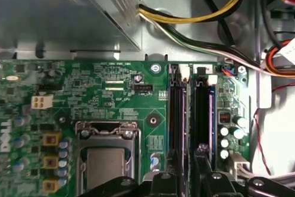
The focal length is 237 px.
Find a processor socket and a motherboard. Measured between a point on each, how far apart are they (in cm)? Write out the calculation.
Processor socket: pixel (104, 160), depth: about 18.8 cm
Motherboard: pixel (96, 94), depth: about 19.6 cm
Difference in the image plane: about 5.3 cm
Depth difference = 19.6 - 18.8 = 0.8 cm
Total distance = sqrt(difference in the image plane^2 + depth difference^2) = sqrt(5.3^2 + 0.8^2) = 5.4 cm
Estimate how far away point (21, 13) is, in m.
0.09
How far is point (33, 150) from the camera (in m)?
0.19
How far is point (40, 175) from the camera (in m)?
0.19
